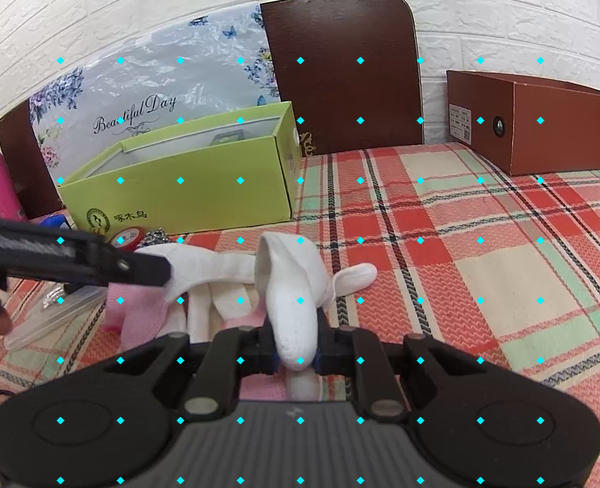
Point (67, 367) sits 18 cm from the camera.
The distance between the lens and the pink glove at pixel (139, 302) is 18 cm.
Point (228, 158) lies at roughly 27 cm from the camera.
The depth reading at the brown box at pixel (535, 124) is 26 cm.
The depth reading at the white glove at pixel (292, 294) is 11 cm.
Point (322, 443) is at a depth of 5 cm.
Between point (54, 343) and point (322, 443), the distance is 27 cm.
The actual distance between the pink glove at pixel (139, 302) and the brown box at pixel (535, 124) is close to 42 cm.
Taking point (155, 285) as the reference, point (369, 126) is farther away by 27 cm.
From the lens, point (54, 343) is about 20 cm away.
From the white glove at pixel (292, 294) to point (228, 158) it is 20 cm.
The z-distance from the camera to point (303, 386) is 10 cm.
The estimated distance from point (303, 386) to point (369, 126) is 42 cm.
